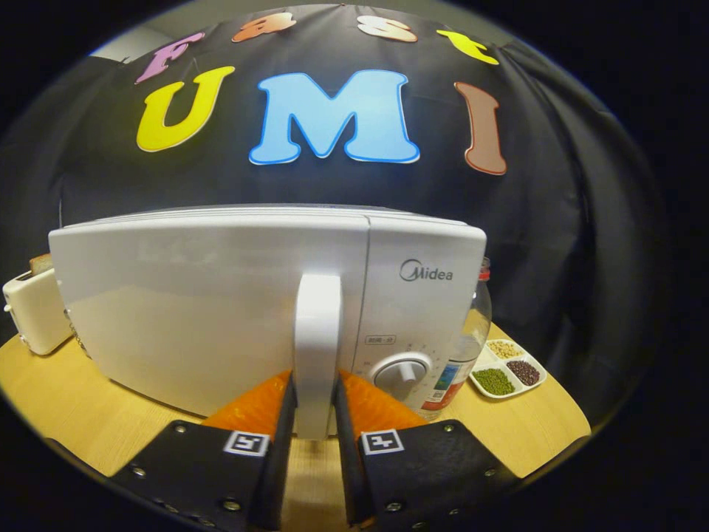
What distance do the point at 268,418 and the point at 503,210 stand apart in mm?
630

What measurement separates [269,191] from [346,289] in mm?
446

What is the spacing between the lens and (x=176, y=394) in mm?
142

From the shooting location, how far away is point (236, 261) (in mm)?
109

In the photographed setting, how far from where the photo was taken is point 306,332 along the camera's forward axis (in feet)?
0.323

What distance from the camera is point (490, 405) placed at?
0.761ft

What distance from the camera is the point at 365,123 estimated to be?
440 mm

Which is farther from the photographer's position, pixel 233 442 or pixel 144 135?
pixel 144 135

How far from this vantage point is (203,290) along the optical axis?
112 millimetres

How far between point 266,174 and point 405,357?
495mm

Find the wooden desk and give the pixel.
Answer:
(83, 413)

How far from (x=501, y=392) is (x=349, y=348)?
0.281m

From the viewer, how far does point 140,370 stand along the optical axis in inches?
5.20

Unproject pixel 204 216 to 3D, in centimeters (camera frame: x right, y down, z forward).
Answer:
(-7.4, -3.0, 10.3)

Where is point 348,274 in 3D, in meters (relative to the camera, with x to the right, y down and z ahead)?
(-0.003, 0.005, 0.117)

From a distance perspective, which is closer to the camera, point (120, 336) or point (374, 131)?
point (120, 336)

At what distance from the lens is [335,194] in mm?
487

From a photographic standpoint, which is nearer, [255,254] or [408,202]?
[255,254]
